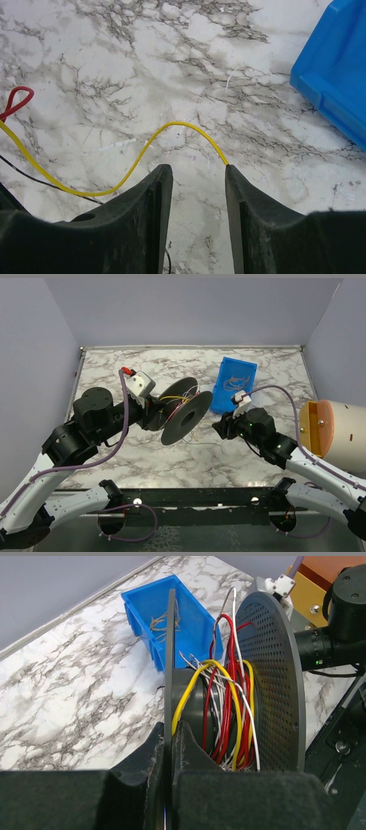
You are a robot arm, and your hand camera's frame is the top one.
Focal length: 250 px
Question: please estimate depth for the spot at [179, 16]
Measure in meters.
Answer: Approx. 0.382 m

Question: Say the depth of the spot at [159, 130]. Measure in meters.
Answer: Approx. 0.335 m

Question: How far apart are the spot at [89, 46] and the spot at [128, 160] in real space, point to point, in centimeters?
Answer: Approx. 21.7 cm

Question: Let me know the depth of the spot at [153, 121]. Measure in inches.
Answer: Approx. 13.6 in

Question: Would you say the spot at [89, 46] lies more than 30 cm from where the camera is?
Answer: Yes

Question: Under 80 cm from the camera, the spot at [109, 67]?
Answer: Yes

